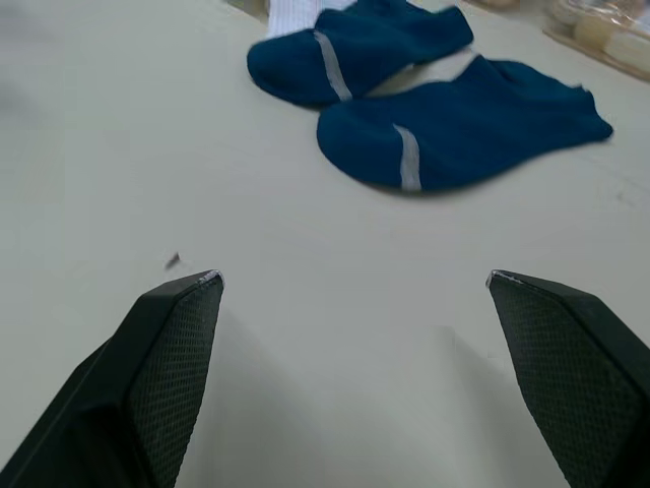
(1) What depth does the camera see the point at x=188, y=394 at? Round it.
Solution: Approx. 0.08 m
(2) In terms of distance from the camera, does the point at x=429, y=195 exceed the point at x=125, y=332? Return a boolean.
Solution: True
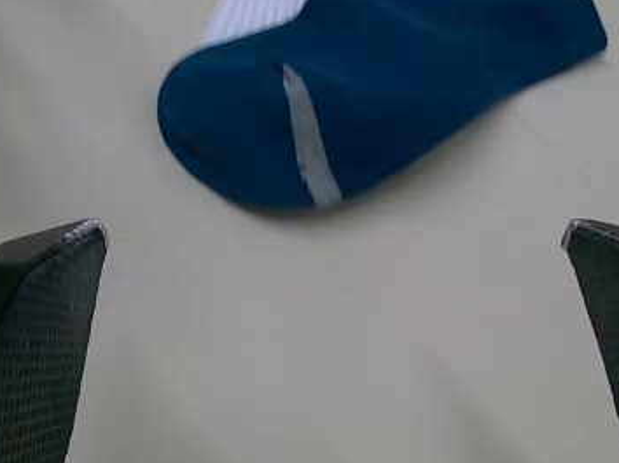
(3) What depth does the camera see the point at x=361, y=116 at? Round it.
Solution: Approx. 0.20 m
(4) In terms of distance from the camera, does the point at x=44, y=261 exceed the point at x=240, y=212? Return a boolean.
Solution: False
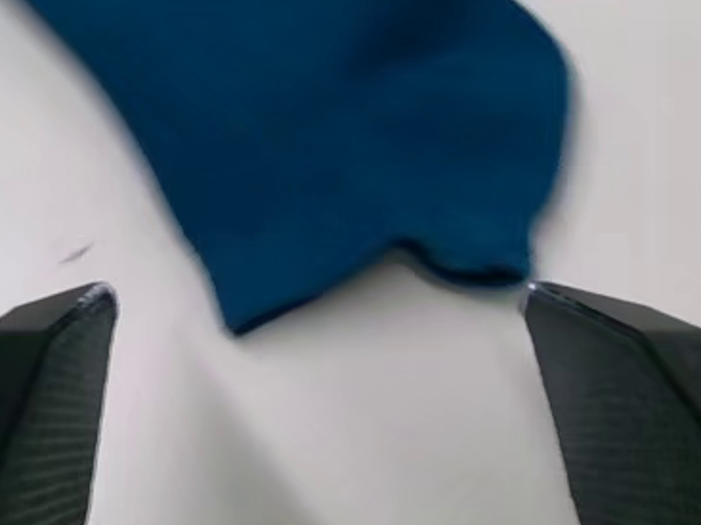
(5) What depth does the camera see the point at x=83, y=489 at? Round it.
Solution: Approx. 0.08 m
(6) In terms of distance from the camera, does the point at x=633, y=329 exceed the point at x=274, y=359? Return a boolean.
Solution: False
